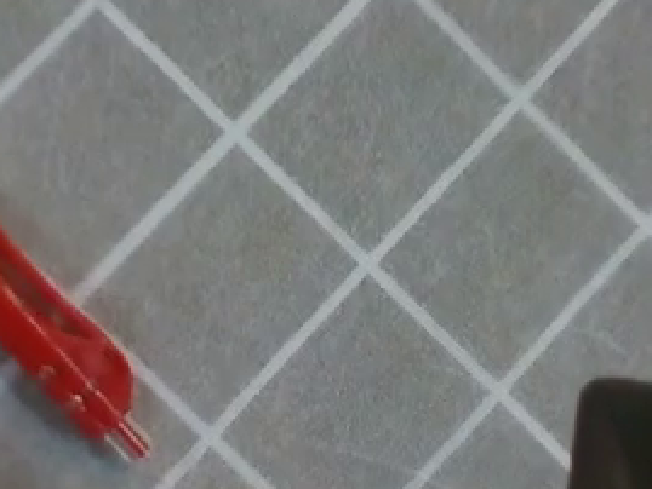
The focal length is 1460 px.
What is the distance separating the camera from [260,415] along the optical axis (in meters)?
0.296

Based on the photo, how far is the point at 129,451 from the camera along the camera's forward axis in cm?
28.8

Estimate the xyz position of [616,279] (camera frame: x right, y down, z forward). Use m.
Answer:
(0.060, 0.007, 0.313)

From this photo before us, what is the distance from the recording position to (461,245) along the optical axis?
304 mm

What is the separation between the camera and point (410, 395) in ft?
0.996

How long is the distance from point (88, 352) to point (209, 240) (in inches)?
1.29

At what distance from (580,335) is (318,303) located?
0.185 feet

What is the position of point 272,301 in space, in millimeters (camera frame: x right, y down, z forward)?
(-11, 11, 295)

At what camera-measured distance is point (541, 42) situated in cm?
30.6

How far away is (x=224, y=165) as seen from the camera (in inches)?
11.45

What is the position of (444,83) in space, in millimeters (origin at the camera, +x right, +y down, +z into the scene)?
(24, -33, 301)

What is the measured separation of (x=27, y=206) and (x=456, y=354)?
0.304 feet

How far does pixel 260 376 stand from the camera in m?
0.295

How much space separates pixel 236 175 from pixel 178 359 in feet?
0.126

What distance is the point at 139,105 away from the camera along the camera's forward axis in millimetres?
286

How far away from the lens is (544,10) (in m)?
0.306

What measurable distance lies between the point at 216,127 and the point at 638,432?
0.629 ft

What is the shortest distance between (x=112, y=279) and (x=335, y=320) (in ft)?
0.151
